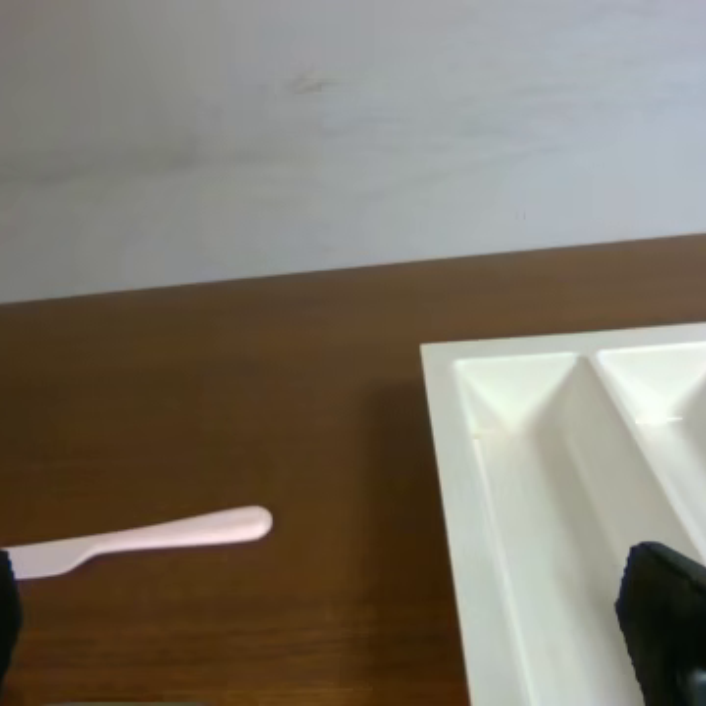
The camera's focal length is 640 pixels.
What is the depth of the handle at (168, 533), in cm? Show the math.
Physical size ~ 9.4 cm
Endpoints: (93, 543), (270, 521)
Apparent size = sqrt((270 - 93)**2 + (543 - 521)**2) = 178 px
Distance = focal length * physical size / apparent size = 640 * 9.4 / 178 = 33.8 cm
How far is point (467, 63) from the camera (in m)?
0.52
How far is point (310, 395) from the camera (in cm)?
43.2
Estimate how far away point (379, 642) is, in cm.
26.7
